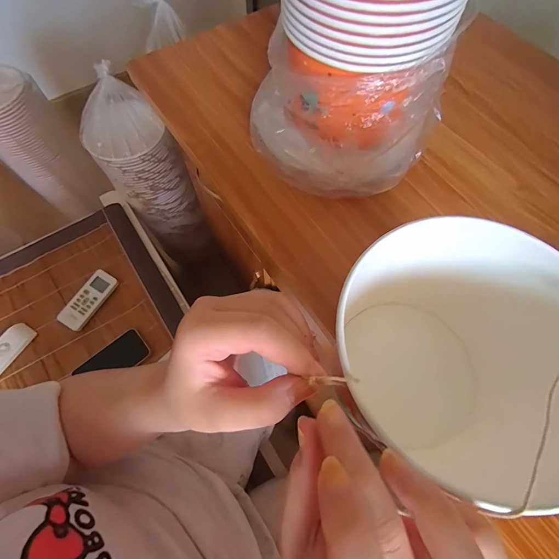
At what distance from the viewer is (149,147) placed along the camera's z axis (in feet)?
2.11

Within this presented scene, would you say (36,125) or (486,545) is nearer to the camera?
(486,545)

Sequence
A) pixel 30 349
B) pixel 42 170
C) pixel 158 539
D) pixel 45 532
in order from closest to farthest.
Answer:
1. pixel 45 532
2. pixel 158 539
3. pixel 30 349
4. pixel 42 170

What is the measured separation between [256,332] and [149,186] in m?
0.66

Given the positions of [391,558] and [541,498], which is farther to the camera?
[541,498]

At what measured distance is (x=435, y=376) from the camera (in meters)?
0.29

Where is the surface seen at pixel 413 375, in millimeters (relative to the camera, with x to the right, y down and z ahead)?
(126, 90, 298)

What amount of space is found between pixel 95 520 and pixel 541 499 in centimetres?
30.4

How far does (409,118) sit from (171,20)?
24.22 inches

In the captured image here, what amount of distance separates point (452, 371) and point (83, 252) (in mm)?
757

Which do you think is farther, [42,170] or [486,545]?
[42,170]

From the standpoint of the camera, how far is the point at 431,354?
0.979ft

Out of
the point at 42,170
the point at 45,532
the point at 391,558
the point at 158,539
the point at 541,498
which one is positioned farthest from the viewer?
the point at 42,170

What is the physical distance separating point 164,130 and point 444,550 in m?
0.73

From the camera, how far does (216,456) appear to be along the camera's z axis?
1.506ft

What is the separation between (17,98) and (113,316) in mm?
543

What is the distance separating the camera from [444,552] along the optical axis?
11.7cm

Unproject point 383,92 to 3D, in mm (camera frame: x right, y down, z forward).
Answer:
(97, -173, 294)

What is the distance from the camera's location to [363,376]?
311 millimetres

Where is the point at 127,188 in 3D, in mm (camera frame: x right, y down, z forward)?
(-339, -203, 710)

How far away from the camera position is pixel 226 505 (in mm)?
385

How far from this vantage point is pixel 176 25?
68.0 centimetres

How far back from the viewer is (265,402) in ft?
0.54
